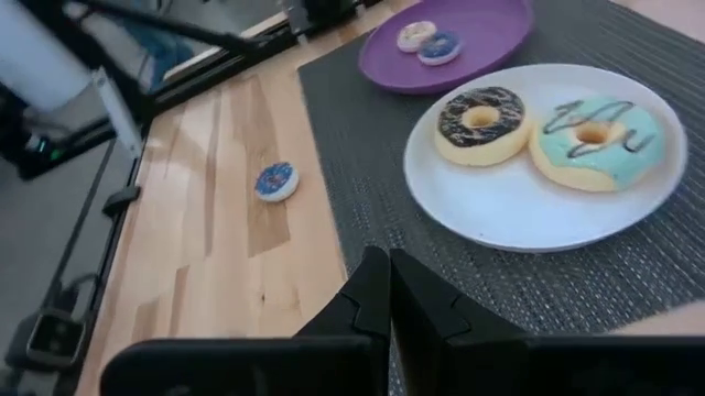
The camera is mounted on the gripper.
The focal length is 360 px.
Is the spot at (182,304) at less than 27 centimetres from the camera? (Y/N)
N
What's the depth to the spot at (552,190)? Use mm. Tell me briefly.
The spot at (552,190) appears at a camera distance of 269 millimetres.
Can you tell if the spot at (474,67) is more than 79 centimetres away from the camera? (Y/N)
N
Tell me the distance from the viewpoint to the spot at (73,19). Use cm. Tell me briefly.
The spot at (73,19) is at a depth of 51.3 centimetres.
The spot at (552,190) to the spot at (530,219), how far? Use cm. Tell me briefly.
From the spot at (552,190) to the spot at (530,219) it is 3.1 centimetres.
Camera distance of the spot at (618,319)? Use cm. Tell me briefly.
Along the camera's viewing axis, the spot at (618,319) is 21.0 centimetres out.
